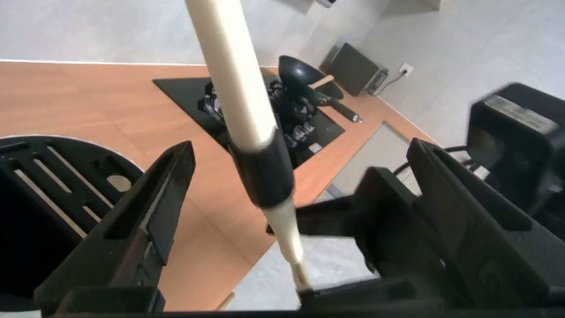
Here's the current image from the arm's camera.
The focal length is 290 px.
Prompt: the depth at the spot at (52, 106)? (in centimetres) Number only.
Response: 51.0

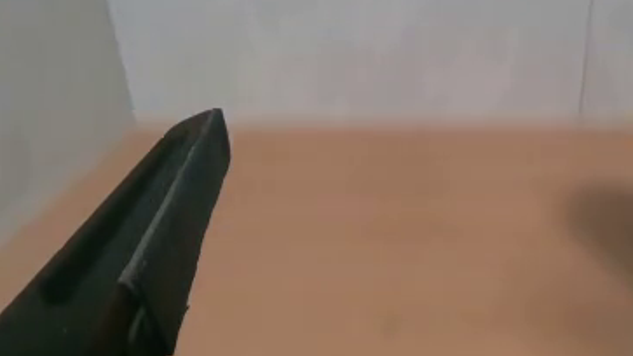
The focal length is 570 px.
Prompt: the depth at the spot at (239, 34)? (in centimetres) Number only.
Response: 96.4

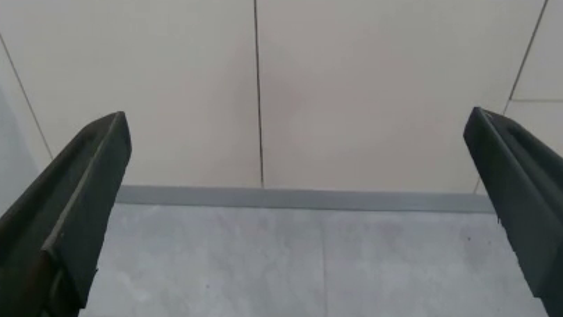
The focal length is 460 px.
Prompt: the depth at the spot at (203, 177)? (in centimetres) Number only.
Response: 92.6

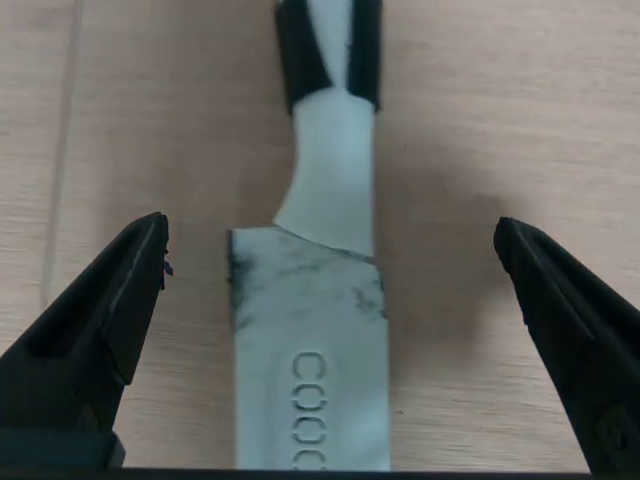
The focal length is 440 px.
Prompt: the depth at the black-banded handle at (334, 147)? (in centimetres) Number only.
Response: 13.4

